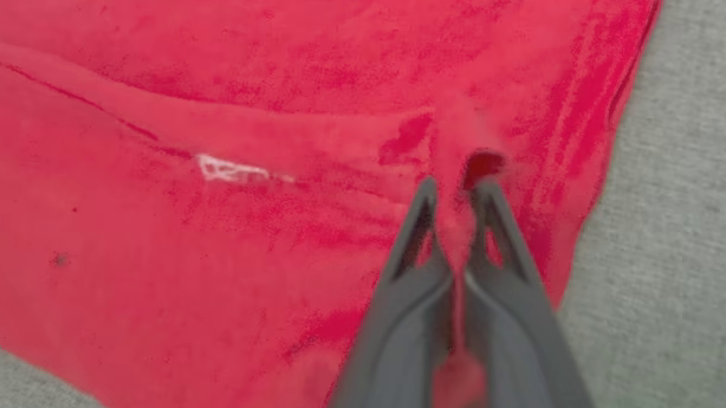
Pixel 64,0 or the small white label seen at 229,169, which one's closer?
The small white label seen at 229,169.
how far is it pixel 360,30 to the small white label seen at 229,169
5.8 cm.
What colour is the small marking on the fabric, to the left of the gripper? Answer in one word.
White
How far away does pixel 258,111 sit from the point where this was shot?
17.2 cm.
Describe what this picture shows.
A dark grey gripper pinches a fold of red cloth that is lying on a grey surface.
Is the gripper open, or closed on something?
Closed on a fabric fold
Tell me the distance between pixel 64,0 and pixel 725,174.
21.9 cm.
